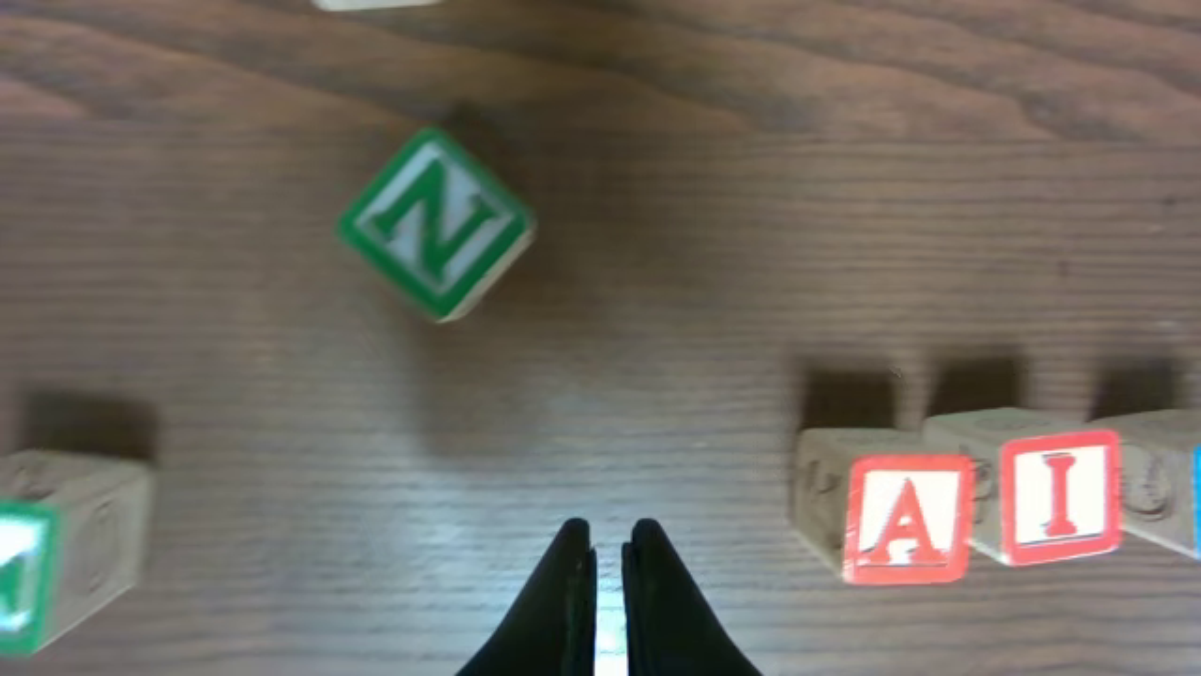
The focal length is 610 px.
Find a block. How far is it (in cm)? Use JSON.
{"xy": [436, 224], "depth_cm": 12.3}
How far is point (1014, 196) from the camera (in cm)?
17.0
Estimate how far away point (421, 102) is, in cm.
15.0
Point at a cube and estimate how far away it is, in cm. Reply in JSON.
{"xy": [882, 489], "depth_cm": 13.7}
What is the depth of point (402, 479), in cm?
15.5
